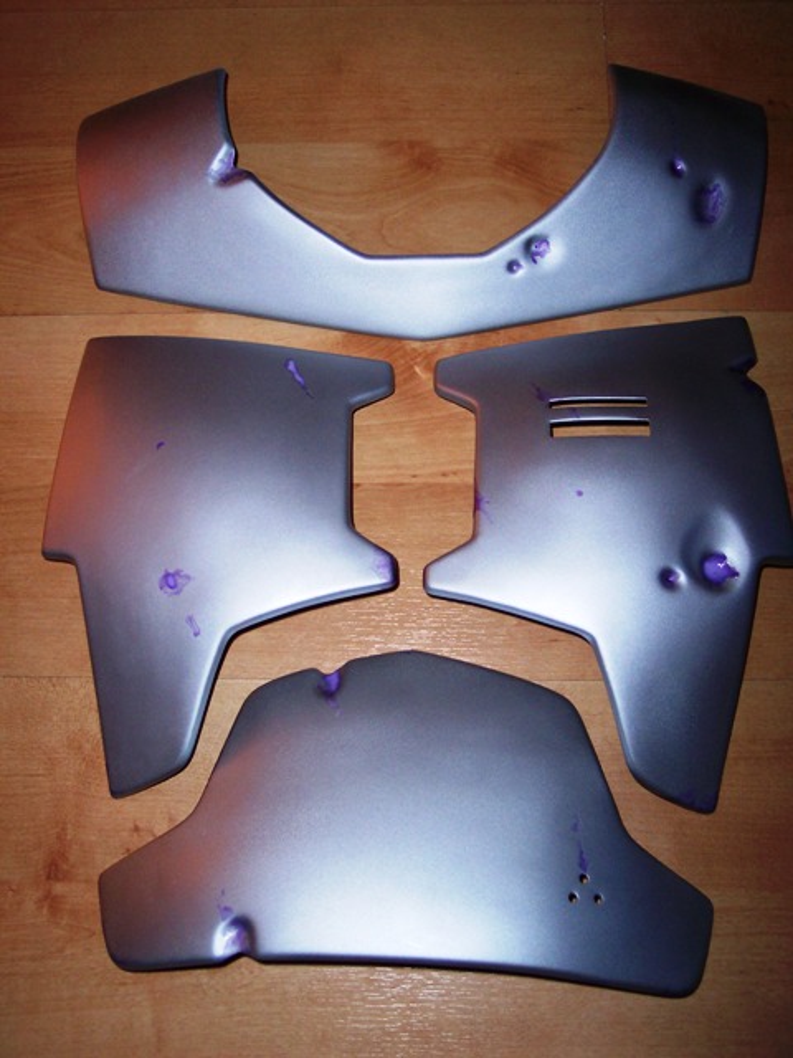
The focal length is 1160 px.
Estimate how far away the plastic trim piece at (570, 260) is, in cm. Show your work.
Edges: (81, 208), (762, 200)
Actual size ~ 36.1 cm
Size in pixels = sqrt((762 - 81)**2 + (208 - 200)**2) = 681 px
Distance from the camera = focal length * actual size / size in pixels = 1160 * 36.1 / 681 = 61.5 cm
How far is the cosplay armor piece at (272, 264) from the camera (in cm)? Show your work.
Edges: (81, 208), (764, 199)
Actual size ~ 36.2 cm
Size in pixels = sqrt((764 - 81)**2 + (208 - 199)**2) = 683 px
Distance from the camera = focal length * actual size / size in pixels = 1160 * 36.2 / 683 = 61.5 cm
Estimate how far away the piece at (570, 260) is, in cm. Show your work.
Edges: (81, 208), (762, 200)
Actual size ~ 36.1 cm
Size in pixels = sqrt((762 - 81)**2 + (208 - 200)**2) = 681 px
Distance from the camera = focal length * actual size / size in pixels = 1160 * 36.1 / 681 = 61.5 cm
